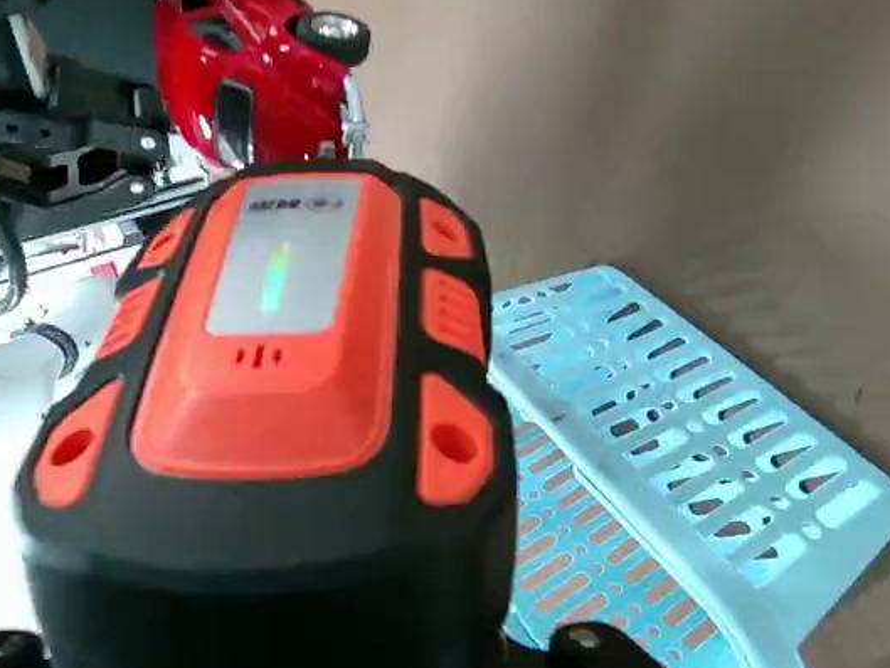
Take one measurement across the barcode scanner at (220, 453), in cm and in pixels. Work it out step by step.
Actual size ≈ 6.1 cm
Edge pixels: (29, 453), (513, 453)
Size in the image = 513 − 29 = 484 px
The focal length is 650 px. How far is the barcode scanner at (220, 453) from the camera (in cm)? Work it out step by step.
Depth = focal length × actual size ÷ size in the image = 650 × 6.1 ÷ 484 = 8.2 cm
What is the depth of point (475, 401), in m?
0.085
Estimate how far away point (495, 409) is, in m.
0.085
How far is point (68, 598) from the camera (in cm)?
7.2
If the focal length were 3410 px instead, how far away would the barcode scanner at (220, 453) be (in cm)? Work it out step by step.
Depth = focal length × actual size ÷ size in the image = 3410 × 6.1 ÷ 484 = 43.0 cm
